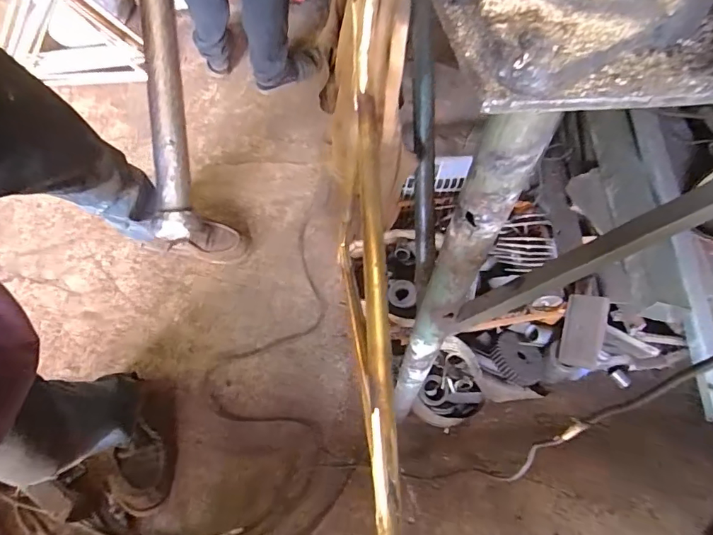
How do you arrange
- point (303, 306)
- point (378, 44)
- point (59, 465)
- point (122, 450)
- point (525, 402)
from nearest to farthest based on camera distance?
1. point (378, 44)
2. point (59, 465)
3. point (122, 450)
4. point (525, 402)
5. point (303, 306)

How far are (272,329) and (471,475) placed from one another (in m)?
0.547

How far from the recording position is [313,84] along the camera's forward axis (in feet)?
4.862

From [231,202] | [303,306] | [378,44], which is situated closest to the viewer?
[378,44]

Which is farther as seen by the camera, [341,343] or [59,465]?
[341,343]

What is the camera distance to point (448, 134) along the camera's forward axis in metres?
1.197

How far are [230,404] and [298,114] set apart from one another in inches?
35.34

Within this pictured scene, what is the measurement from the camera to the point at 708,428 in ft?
3.166

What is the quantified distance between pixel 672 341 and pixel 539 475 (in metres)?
0.377

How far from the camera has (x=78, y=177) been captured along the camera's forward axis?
2.253 feet

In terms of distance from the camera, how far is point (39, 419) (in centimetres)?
53.6

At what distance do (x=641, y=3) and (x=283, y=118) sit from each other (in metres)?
1.297

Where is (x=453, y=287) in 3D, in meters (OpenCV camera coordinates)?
(0.108, 0.022, 0.507)

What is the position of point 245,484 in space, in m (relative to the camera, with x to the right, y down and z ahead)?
(-0.229, 0.446, 0.937)

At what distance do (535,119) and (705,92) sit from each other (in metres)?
0.095

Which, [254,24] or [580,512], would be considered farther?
[254,24]

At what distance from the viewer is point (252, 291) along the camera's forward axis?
1.154 meters

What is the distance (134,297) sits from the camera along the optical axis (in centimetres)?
112.3

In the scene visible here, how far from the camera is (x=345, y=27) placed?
21.30 inches

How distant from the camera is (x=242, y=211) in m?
1.266

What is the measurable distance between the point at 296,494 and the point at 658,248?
858 millimetres

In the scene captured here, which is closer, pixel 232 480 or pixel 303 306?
pixel 232 480

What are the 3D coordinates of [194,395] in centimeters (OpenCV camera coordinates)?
(-36.4, 28.7, 102.2)
